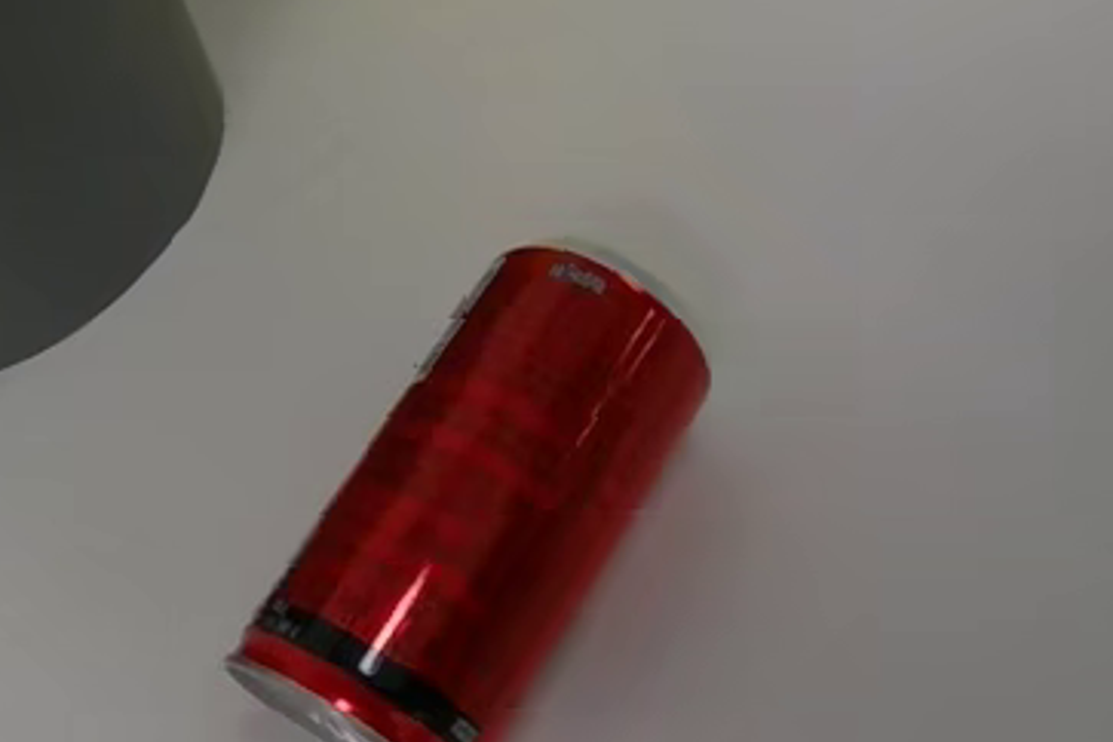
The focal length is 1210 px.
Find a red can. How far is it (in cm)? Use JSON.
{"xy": [424, 608], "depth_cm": 20.6}
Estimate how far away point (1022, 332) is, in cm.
24.3
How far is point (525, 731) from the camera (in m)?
0.238
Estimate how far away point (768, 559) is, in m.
0.238
